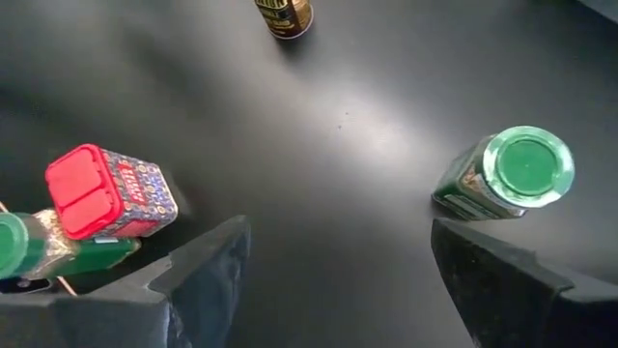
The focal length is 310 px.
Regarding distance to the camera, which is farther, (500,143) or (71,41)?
(71,41)

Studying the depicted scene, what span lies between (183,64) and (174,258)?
32.5 centimetres

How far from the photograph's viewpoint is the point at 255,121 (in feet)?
1.041

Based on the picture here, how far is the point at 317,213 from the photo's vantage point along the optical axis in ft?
0.956

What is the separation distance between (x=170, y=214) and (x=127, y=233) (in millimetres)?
39

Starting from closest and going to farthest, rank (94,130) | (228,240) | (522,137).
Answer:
1. (228,240)
2. (522,137)
3. (94,130)

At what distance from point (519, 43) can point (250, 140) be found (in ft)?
0.884

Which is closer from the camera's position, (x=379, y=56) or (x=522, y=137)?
(x=522, y=137)

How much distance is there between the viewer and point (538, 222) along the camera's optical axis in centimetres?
25.9

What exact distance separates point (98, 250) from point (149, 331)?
0.255 metres

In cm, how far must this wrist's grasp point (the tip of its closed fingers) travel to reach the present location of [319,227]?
18.2

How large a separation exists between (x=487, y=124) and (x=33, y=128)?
49.1cm

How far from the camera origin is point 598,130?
0.263m

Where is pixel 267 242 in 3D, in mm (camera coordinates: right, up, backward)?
(-42, -62, -295)

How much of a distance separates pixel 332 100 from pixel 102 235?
0.759 feet

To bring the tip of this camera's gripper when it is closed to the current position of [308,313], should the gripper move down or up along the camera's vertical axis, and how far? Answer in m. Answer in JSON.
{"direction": "down", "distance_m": 0.104}

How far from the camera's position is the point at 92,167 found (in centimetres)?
24.4

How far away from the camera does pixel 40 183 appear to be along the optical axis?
35.0 cm

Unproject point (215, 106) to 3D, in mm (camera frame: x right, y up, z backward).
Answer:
(-101, 72, -328)

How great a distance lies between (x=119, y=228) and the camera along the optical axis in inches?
9.95

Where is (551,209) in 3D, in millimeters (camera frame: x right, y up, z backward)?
(200, -28, -259)

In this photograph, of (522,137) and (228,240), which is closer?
(228,240)

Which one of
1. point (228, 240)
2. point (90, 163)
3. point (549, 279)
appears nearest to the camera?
point (549, 279)

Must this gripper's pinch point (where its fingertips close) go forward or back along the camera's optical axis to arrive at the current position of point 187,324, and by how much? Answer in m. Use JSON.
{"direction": "back", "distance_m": 0.044}

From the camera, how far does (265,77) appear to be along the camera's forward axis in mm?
324

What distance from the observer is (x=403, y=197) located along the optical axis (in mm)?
281

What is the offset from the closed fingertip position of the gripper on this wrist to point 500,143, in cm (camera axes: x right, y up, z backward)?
(9.2, 3.6, -6.1)
